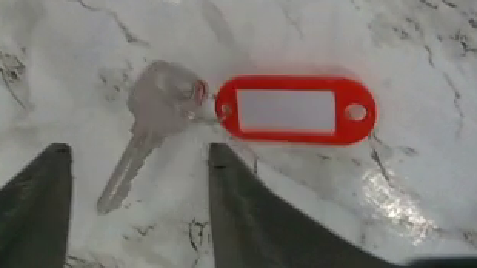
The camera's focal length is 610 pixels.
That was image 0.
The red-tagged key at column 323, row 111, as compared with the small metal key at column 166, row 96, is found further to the right in the image.
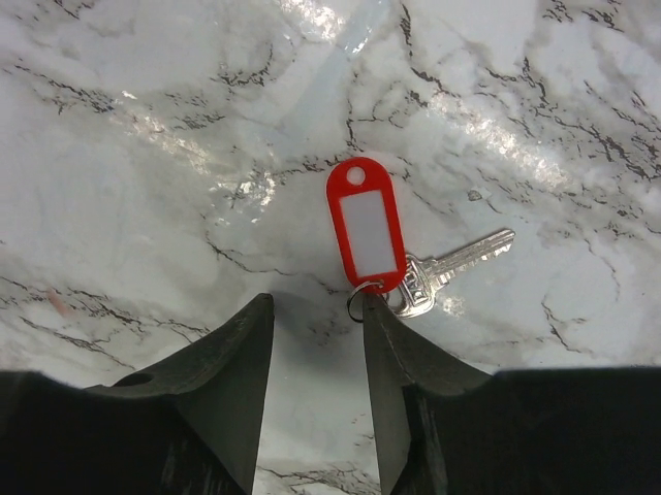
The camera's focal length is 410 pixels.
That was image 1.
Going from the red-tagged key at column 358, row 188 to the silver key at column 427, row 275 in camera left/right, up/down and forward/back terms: 26 millimetres to the right, 30 millimetres down and 11 millimetres forward.
